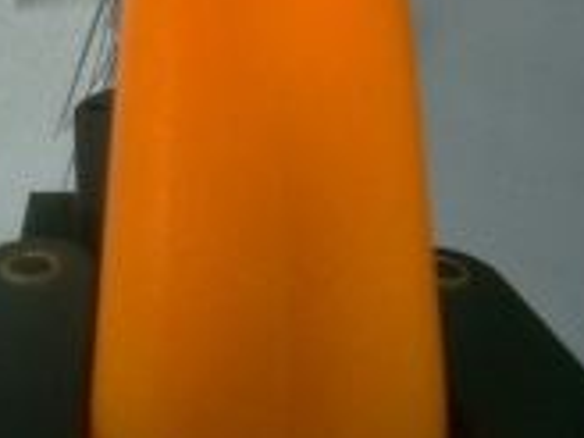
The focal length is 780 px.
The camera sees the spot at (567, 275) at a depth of 17.0cm.
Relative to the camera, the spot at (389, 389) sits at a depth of 6.5cm.
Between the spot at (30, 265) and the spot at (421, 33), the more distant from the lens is the spot at (421, 33).
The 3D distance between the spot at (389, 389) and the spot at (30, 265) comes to 4.2cm.
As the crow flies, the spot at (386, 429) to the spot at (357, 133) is 2.5cm.
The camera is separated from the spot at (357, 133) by 7.1cm.
